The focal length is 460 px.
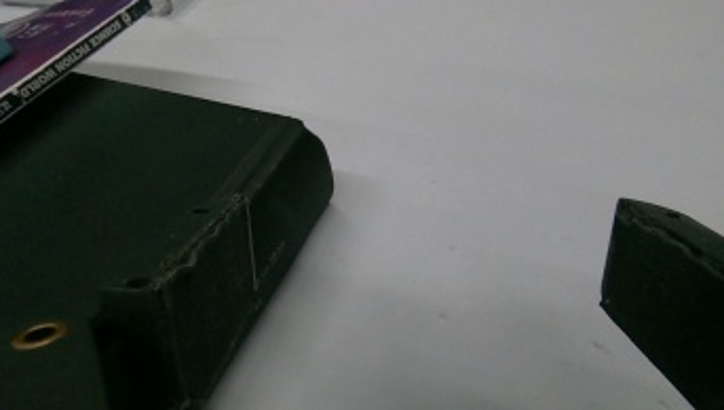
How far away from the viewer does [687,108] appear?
193mm

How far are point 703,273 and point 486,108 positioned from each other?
5.90 inches

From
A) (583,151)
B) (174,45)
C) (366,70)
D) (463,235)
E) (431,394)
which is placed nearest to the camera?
(431,394)

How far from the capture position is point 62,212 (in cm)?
13.7

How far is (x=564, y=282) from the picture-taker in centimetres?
14.6

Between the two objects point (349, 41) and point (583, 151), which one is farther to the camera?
point (349, 41)

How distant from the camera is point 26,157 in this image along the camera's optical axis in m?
0.155

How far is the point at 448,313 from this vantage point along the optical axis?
0.144 meters

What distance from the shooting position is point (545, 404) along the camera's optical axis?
0.403 feet

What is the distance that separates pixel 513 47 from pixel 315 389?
19.5 centimetres

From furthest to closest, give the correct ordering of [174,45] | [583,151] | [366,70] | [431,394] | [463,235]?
[174,45], [366,70], [583,151], [463,235], [431,394]

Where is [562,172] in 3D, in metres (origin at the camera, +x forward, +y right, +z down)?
(0.177, 0.080, -0.013)

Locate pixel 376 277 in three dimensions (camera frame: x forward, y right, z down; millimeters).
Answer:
(156, 5, 25)

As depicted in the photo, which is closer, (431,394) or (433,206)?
(431,394)

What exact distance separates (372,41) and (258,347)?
0.177 m

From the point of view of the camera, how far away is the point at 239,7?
0.295 metres

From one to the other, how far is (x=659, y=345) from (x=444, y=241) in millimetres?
88

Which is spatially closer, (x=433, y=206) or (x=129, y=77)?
(x=433, y=206)

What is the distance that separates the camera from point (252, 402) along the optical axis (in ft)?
0.437

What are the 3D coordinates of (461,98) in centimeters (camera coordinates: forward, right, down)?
(21.4, 4.7, -5.0)

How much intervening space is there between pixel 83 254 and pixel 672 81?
24.5cm

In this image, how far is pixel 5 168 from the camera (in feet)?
0.503

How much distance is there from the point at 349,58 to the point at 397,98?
0.045 m
